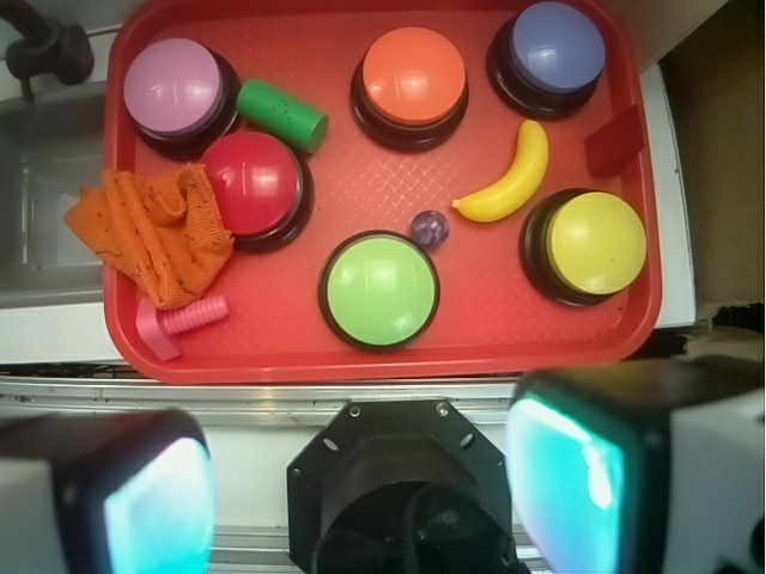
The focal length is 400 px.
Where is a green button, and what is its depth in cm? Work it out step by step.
Position in the image: (380, 291)
Edge pixels: (318, 291), (438, 291)
Apparent span = 438 - 318 = 120 px
True span: about 8.2 cm
Distance = focal length * true span / apparent span = 400 * 8.2 / 120 = 27.3 cm
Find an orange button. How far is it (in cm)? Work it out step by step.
Position in the image: (413, 80)
Edge pixels: (362, 76), (464, 76)
Apparent span = 464 - 362 = 102 px
True span: about 7.1 cm
Distance = focal length * true span / apparent span = 400 * 7.1 / 102 = 27.8 cm
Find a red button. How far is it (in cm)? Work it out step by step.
Position in the image: (254, 182)
Edge pixels: (238, 131), (273, 229)
Apparent span = sqrt((273 - 238)^2 + (229 - 131)^2) = 104 px
True span: about 7.1 cm
Distance = focal length * true span / apparent span = 400 * 7.1 / 104 = 27.3 cm
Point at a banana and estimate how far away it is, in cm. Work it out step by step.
Position in the image: (509, 178)
Edge pixels: (472, 220), (547, 138)
Apparent span = sqrt((547 - 472)^2 + (220 - 138)^2) = 111 px
True span: about 8.1 cm
Distance = focal length * true span / apparent span = 400 * 8.1 / 111 = 29.2 cm
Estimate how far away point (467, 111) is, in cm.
30.0
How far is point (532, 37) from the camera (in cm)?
27.1
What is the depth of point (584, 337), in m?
0.30
